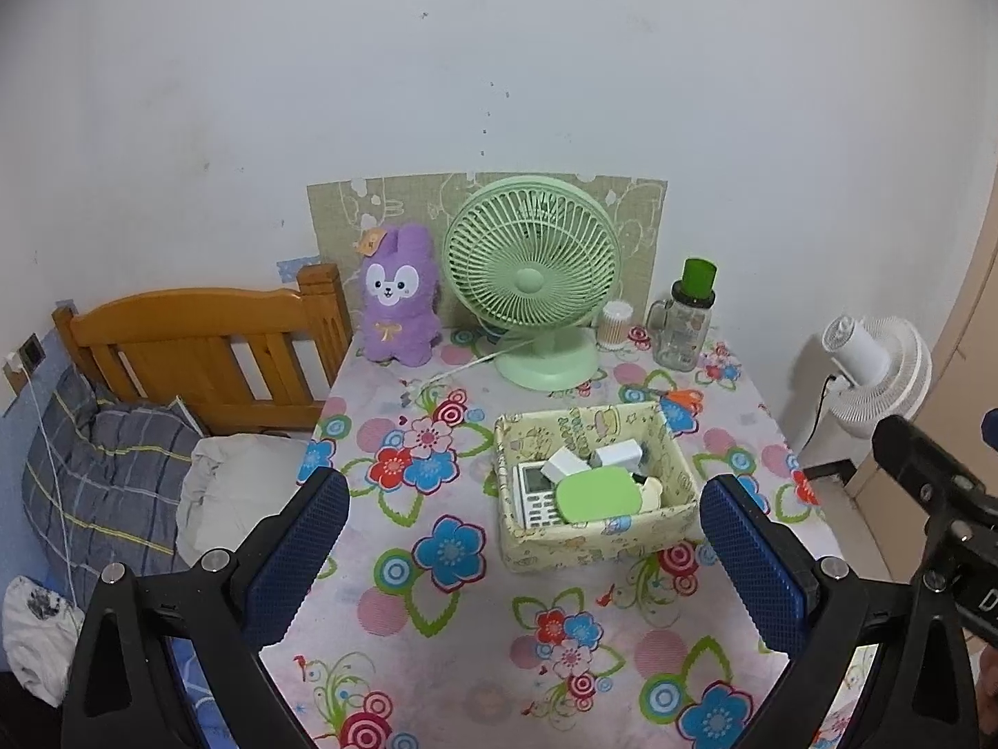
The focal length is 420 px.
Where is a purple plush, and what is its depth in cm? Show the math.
Location: (399, 273)
Edge pixels: (401, 226), (401, 362)
Apparent size = 362 - 226 = 136 px
Actual size ≈ 22.2 cm
Distance = focal length × actual size / apparent size = 420 × 22.2 / 136 = 68.6 cm
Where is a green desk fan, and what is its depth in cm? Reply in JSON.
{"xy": [530, 257], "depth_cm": 47.3}
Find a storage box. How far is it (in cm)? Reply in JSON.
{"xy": [534, 435], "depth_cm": 49.0}
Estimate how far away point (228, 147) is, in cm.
53.3
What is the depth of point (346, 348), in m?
0.75
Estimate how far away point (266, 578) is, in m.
0.06
